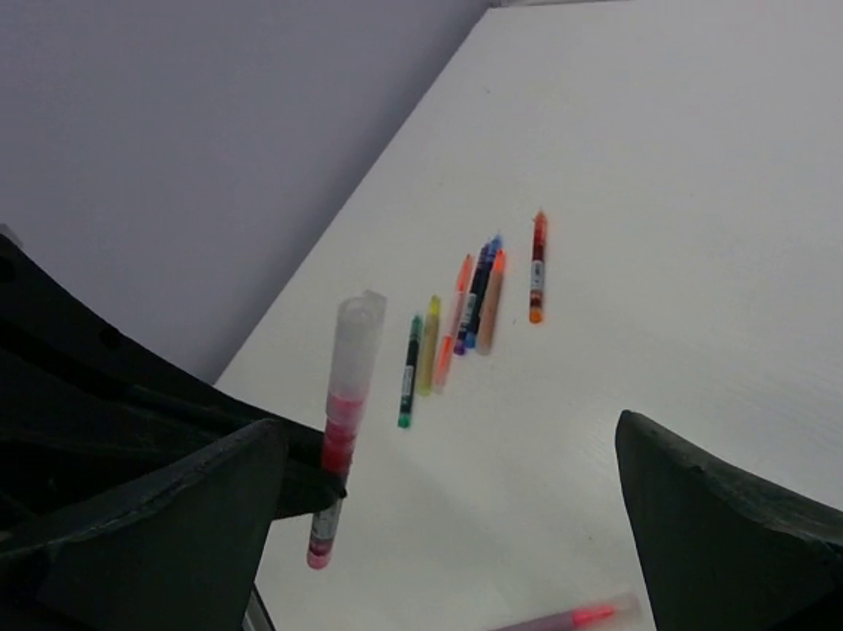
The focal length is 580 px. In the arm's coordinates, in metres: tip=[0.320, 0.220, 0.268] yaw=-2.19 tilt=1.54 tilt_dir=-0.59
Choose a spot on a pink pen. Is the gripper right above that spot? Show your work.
Pink pen: pixel (588, 615)
Spot straight below the gripper: (709, 611)
Error right in the image ≈ -0.069 m
Error up in the image ≈ 0.007 m
Image right, in the arm's axes = (cos(yaw), sin(yaw)) = (cos(-2.19), sin(-2.19)) = (-0.580, -0.814)
Image up, in the arm's axes = (-sin(yaw), cos(yaw)) = (0.814, -0.580)
Move = error right · image right + error up · image up = -0.069 · (-0.580, -0.814) + 0.007 · (0.814, -0.580) = (0.046, 0.052) m
Goal = tip + move = (0.320, 0.220) + (0.046, 0.052) = (0.366, 0.272) m
Distance to move = √(0.046² + 0.052²) = 0.069 m
Lined up (within 0.02 m)? 0.069 ≥ 0.02, so no
